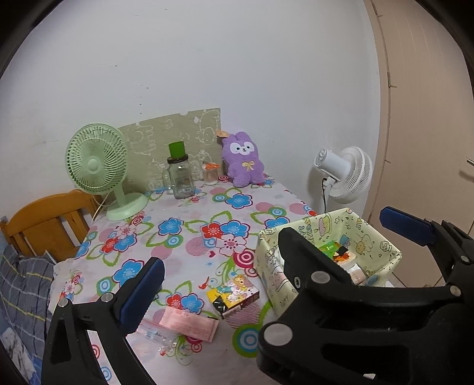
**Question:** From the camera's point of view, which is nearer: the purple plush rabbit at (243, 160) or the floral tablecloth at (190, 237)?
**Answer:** The floral tablecloth.

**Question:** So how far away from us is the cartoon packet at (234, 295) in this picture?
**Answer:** 26.1 centimeters.

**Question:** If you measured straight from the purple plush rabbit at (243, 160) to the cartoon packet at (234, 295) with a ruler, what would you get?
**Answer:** 47.3 centimeters.

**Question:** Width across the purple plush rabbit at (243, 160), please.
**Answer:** 12.5 centimeters.

